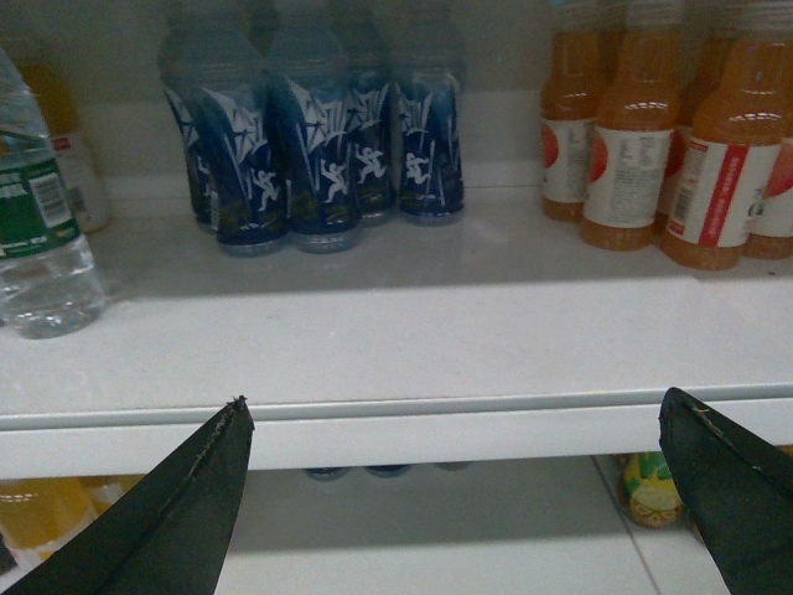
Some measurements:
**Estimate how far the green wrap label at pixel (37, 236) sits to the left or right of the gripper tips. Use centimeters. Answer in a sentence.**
Seen from the wrist camera, the green wrap label at pixel (37, 236) is offset from the fingertips by 24.1 centimeters to the left.

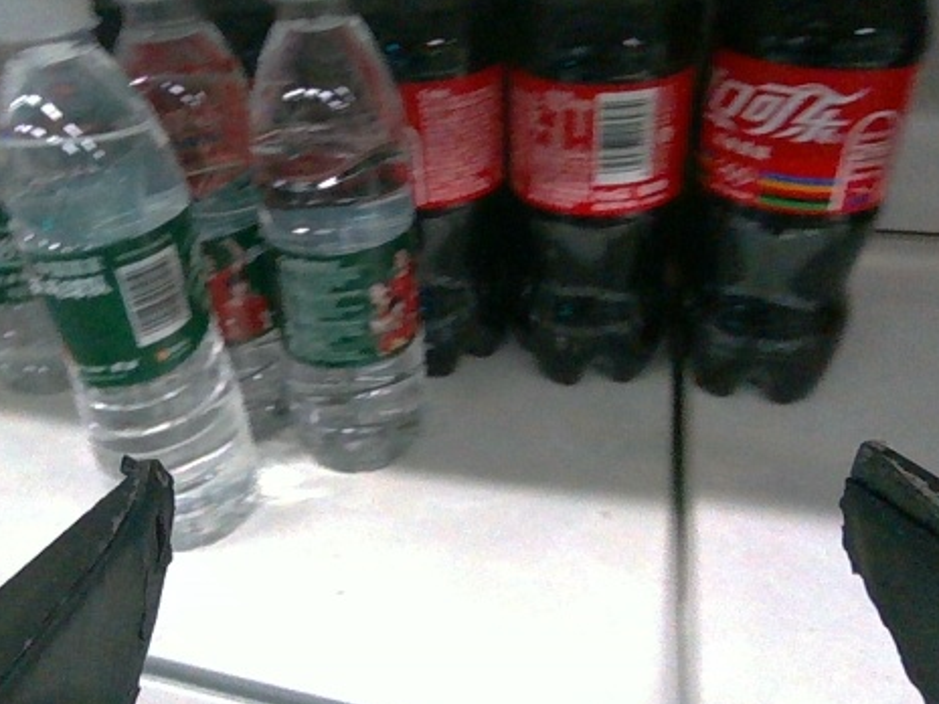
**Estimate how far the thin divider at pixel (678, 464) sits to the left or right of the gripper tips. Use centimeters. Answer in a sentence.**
Seen from the wrist camera, the thin divider at pixel (678, 464) is offset from the fingertips by 10.2 centimeters to the right.

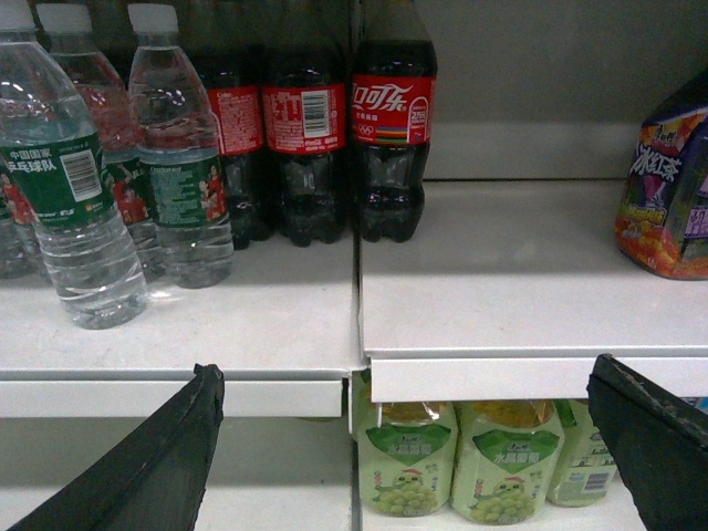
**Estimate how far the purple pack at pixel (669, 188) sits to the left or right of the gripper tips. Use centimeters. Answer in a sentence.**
Seen from the wrist camera, the purple pack at pixel (669, 188) is offset from the fingertips by 24.5 centimeters to the right.

